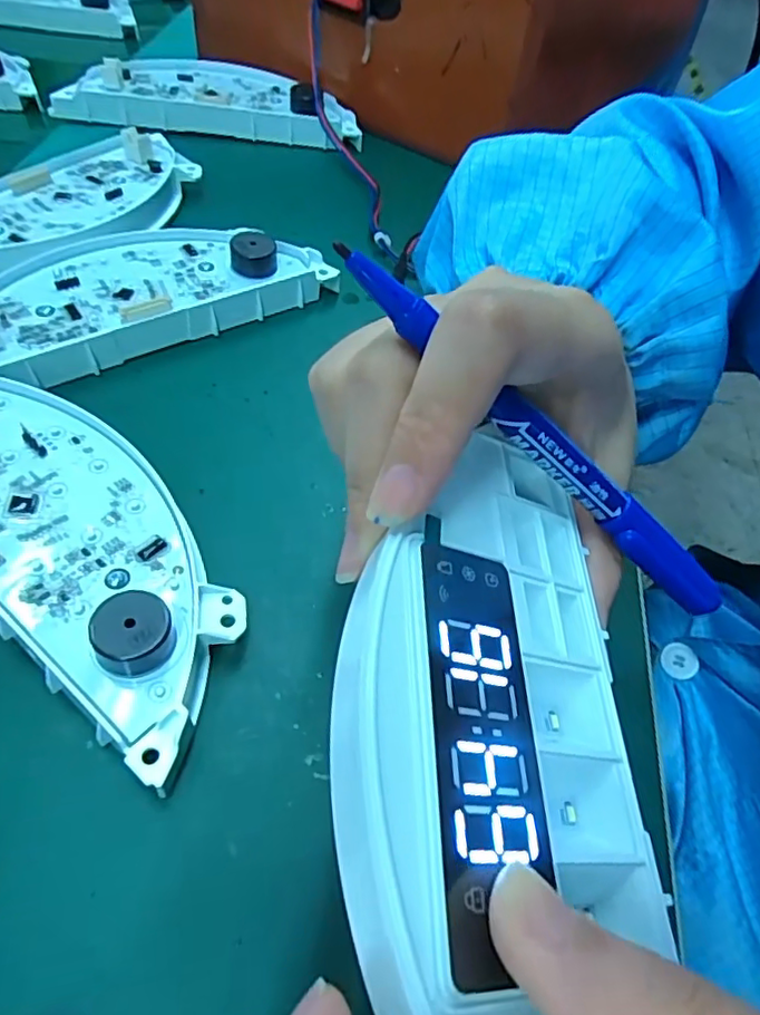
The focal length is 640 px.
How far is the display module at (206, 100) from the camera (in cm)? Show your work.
Opposite edges: (49, 96), (361, 131)
Physical size: about 20.2 cm
Size in pixels = sqrt((361 - 49)^2 + (131 - 96)^2) = 314 px
Depth = focal length * physical size / size in pixels = 640 * 20.2 / 314 = 41.2 cm
